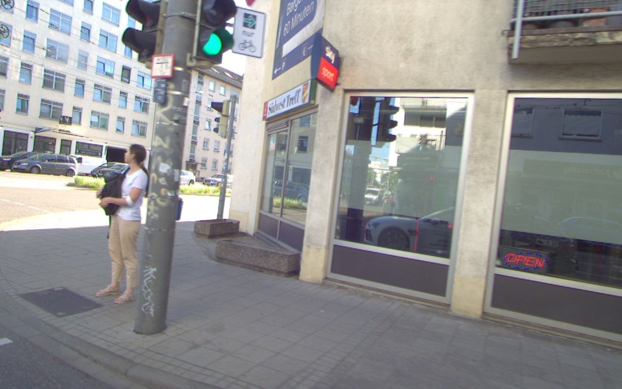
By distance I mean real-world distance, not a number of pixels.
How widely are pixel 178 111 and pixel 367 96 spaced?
3070 millimetres

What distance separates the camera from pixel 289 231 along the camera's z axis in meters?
8.52

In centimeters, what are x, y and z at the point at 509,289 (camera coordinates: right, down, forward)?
(226, 104, 539)

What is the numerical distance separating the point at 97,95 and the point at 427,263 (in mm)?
49092

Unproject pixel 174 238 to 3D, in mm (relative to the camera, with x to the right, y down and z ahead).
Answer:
(-1217, 376, 3898)

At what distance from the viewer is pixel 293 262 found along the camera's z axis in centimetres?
646

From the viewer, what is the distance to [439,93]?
5.78 metres

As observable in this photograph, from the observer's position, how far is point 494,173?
5446 mm

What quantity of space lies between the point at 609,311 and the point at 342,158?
3365 millimetres

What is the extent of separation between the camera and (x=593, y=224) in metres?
5.15

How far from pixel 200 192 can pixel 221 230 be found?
18066mm

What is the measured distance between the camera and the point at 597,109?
5.75 metres

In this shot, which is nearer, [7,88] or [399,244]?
[399,244]

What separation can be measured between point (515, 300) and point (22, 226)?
28.8ft

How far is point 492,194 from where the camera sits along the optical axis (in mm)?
5435

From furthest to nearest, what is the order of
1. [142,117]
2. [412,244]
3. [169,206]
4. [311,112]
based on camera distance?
[142,117] > [311,112] > [412,244] > [169,206]

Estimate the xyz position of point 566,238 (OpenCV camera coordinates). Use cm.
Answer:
(280, 47, 523)

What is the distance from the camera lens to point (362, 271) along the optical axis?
20.0 feet

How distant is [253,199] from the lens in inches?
432

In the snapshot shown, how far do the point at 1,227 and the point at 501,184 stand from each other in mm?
8801

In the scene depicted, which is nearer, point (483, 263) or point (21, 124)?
point (483, 263)

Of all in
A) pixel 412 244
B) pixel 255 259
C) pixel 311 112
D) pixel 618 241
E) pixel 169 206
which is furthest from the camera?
pixel 311 112
